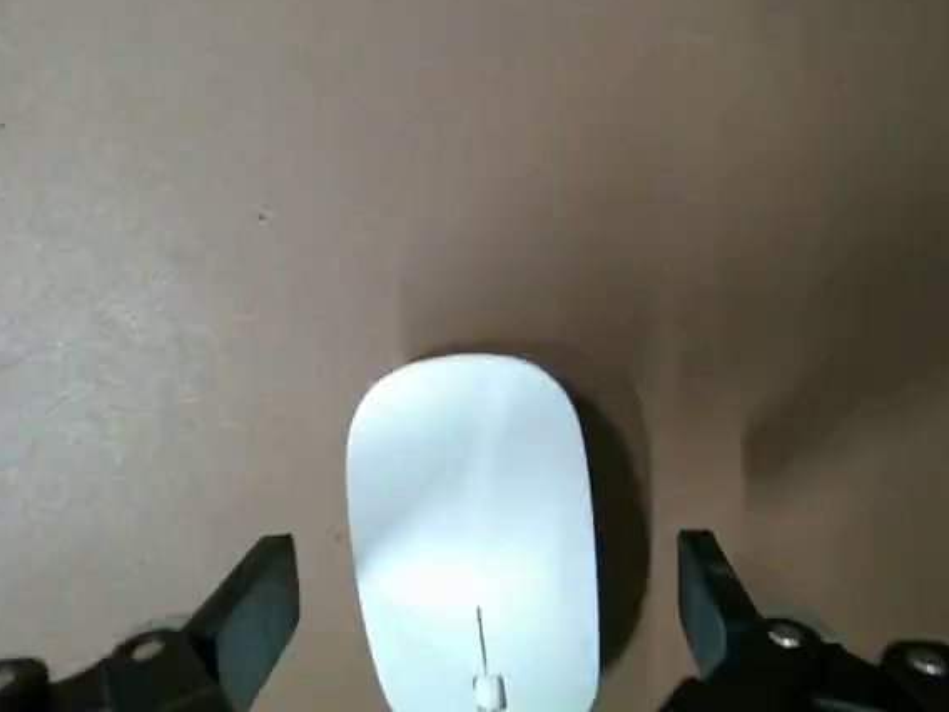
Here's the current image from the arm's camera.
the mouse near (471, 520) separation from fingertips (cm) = 0.9
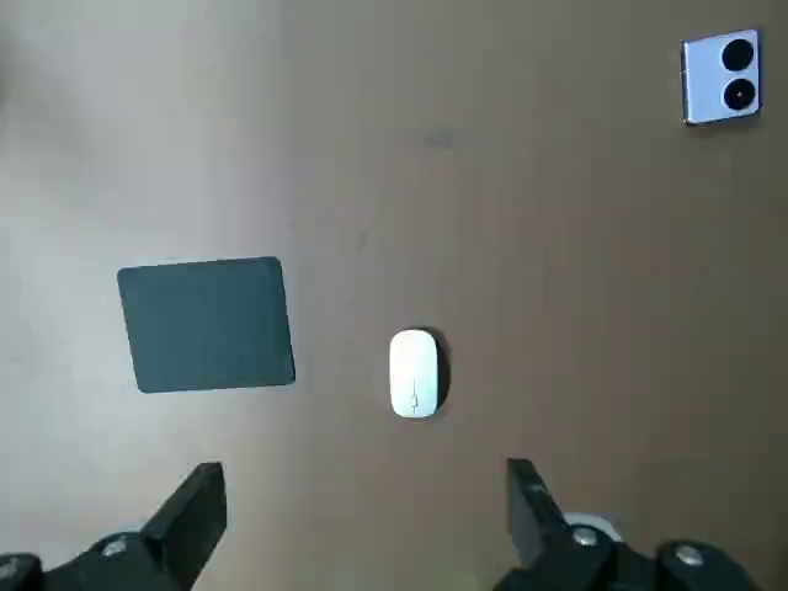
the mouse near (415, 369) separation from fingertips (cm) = 42.6
